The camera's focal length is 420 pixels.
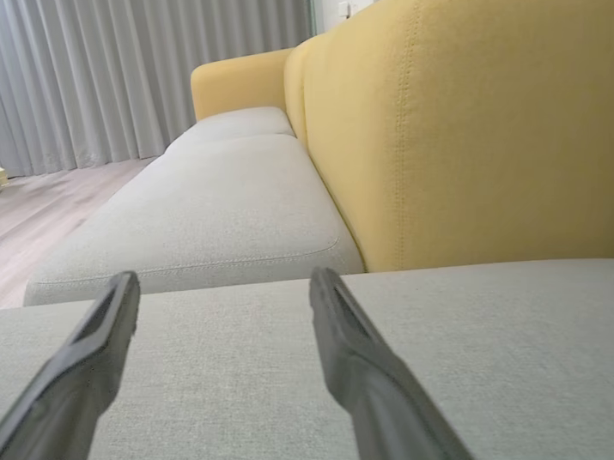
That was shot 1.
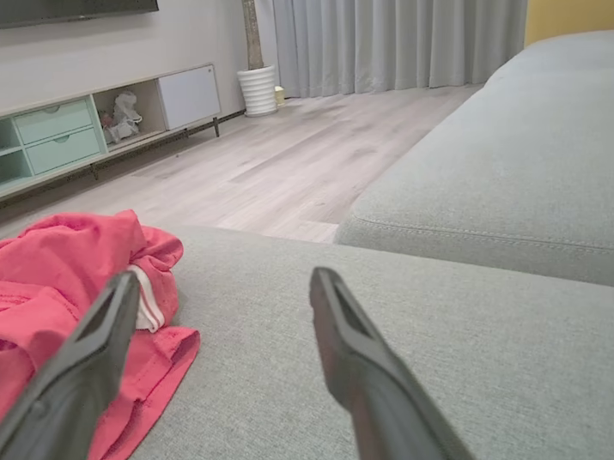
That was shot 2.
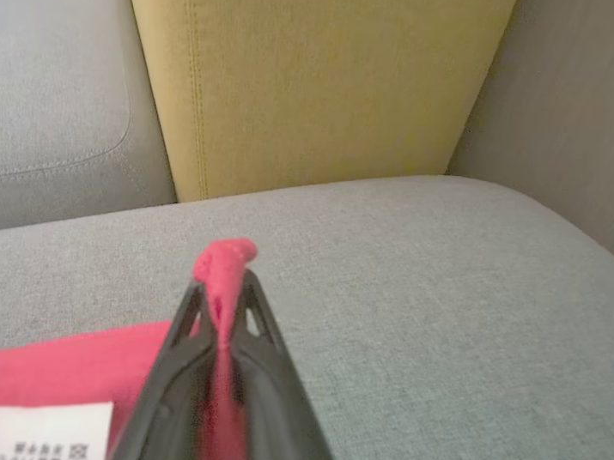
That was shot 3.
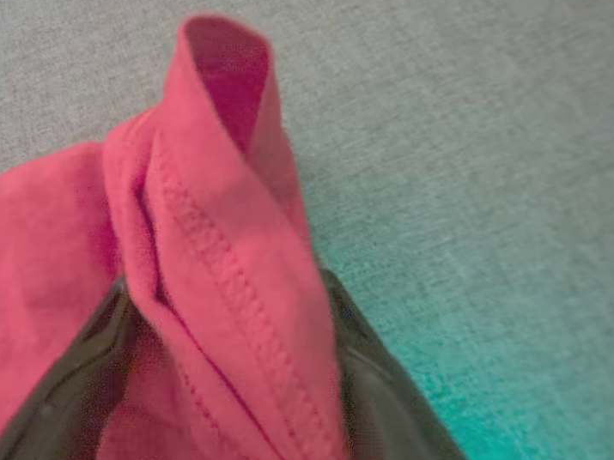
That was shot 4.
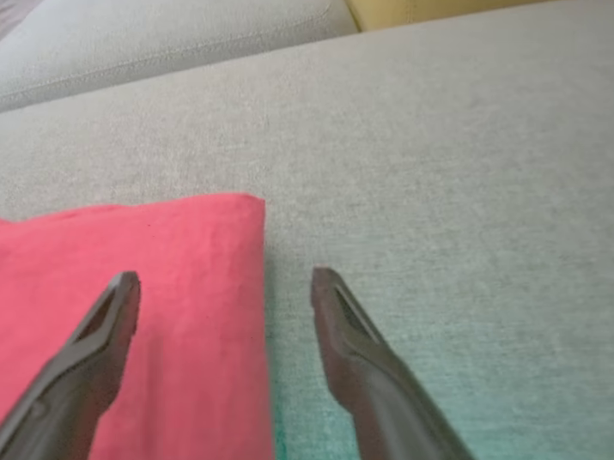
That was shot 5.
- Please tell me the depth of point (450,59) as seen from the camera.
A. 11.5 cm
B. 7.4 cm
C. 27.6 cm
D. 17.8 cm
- C
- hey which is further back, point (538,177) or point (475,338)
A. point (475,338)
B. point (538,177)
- B
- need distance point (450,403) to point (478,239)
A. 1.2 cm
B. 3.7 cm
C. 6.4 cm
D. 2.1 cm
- C
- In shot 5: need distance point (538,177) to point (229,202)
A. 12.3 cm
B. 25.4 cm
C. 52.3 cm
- A
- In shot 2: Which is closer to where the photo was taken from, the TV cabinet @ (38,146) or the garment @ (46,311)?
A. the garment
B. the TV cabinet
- A
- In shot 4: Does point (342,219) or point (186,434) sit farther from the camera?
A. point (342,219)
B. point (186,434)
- A
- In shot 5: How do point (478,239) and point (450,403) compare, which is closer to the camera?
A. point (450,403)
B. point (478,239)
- A
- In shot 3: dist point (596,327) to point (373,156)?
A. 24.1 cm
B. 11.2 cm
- A
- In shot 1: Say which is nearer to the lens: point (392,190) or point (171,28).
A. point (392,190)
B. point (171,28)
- A
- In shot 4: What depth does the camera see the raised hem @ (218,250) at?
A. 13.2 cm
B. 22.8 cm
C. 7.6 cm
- C
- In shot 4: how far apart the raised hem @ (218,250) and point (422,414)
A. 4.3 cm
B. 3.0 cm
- A
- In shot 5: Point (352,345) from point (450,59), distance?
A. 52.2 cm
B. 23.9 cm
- B
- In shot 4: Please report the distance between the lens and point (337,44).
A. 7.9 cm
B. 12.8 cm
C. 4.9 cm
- B
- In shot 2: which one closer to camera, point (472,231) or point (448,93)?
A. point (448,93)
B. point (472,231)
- B
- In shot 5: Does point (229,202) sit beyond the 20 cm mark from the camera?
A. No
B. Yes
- A
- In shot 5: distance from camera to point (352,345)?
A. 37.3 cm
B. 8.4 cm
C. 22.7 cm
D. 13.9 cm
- B
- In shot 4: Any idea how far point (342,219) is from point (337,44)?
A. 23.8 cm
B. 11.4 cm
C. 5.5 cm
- C
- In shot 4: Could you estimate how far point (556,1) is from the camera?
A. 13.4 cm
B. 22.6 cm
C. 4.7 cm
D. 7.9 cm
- A
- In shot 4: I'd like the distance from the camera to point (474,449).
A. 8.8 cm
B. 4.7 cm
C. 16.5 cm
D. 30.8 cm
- A
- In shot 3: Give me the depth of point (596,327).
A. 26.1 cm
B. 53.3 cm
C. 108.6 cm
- A
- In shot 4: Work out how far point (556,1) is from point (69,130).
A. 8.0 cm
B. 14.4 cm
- B
